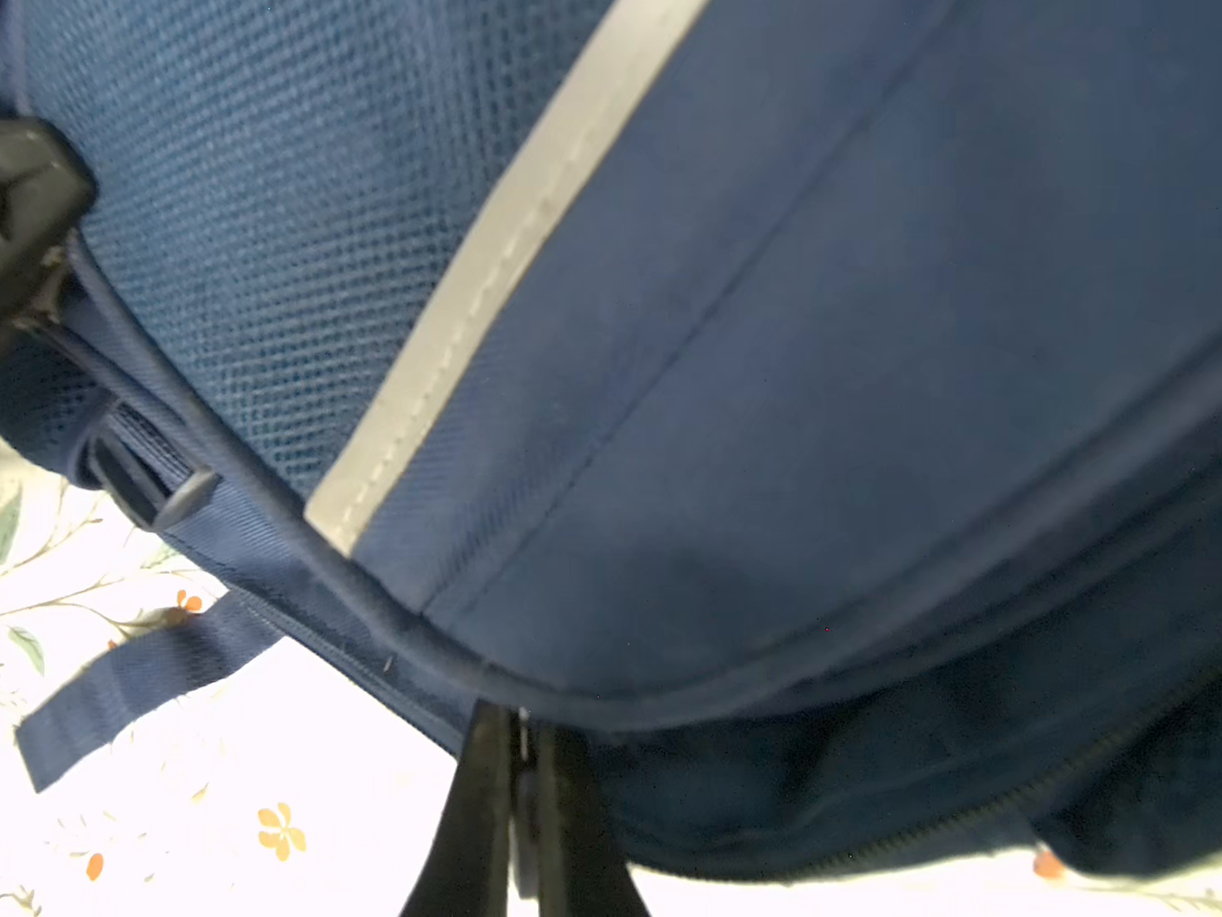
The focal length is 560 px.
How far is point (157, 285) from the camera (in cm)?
9.1
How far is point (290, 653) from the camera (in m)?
0.183
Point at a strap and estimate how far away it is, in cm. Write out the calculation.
Pixel: (189, 655)
Edge pixels: (118, 646), (156, 708)
Size in pixels = sqrt((156 - 118)**2 + (708 - 646)**2) = 73 px
Physical size ~ 2.4 cm
Distance from the camera = focal length * physical size / size in pixels = 560 * 2.4 / 73 = 18.4 cm
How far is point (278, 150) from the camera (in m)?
0.072
